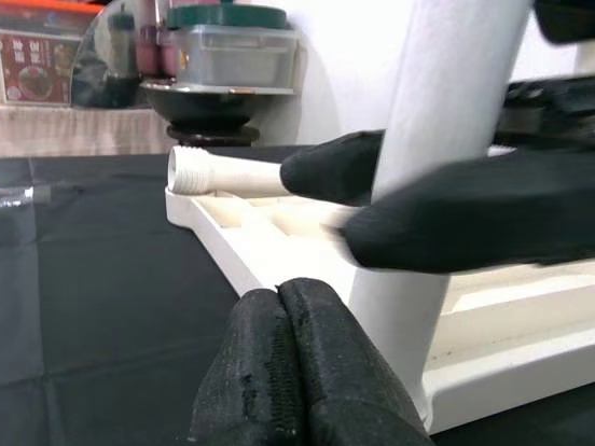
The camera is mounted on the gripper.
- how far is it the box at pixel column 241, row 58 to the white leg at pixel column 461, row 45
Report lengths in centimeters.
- ~91.3 centimeters
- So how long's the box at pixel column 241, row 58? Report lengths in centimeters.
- ~26.6 centimeters
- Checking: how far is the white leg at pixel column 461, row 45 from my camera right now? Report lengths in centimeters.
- ~12.0 centimeters
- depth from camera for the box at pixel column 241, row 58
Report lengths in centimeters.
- ~94.9 centimeters
